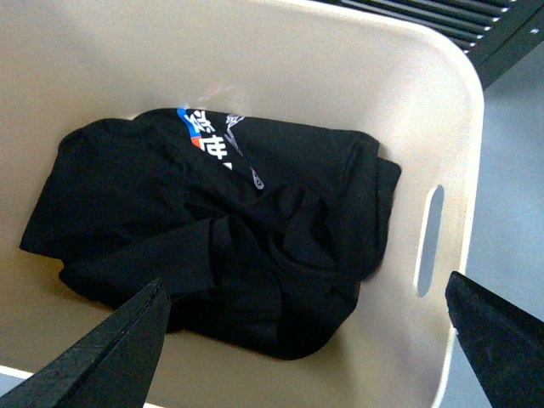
Quick one: the spot at (352, 51) nearer the lens than the spot at (383, 287)? (yes/no)
Answer:
yes
ok so the spot at (368, 179) and the spot at (312, 127), which one is further away from the camera in this shot
Answer:
spot at (312, 127)
Looking at this photo, is the spot at (151, 326) farther from the camera than the spot at (284, 118)? (yes/no)
Answer:
no
how far is it the spot at (151, 326) to the spot at (150, 269)
(Unit: centimetres)
Answer:
24.6
dist the spot at (352, 51) to the spot at (312, 127), in centimetres?
Answer:
11.4
What distance separates the spot at (150, 269) from the camera, in centimetres?
Answer:
31.4
Can you estimate how far the spot at (383, 287) is from the spot at (284, 118), in centimetres?
Answer:
19.8
